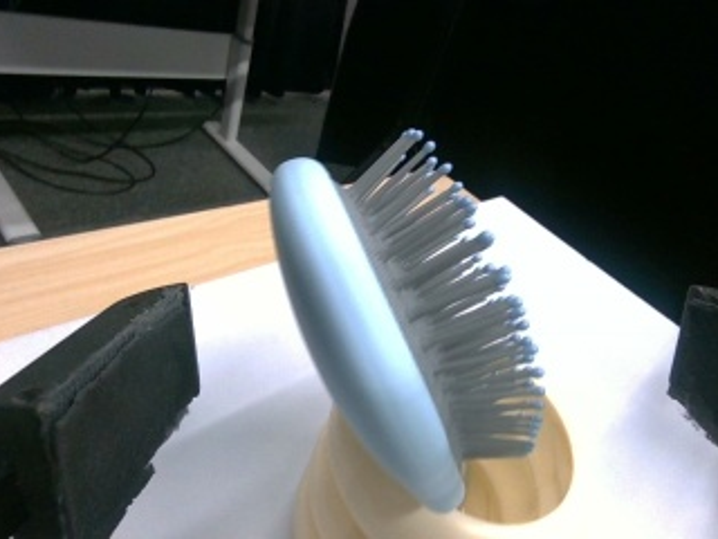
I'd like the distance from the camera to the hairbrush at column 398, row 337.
7.7 centimeters
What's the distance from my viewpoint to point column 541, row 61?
116.0 centimeters
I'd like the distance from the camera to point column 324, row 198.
8.2 centimeters
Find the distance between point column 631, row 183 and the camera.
107.8 centimeters
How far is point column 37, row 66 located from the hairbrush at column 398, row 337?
157.6 centimeters
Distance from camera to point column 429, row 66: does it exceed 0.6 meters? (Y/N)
Y
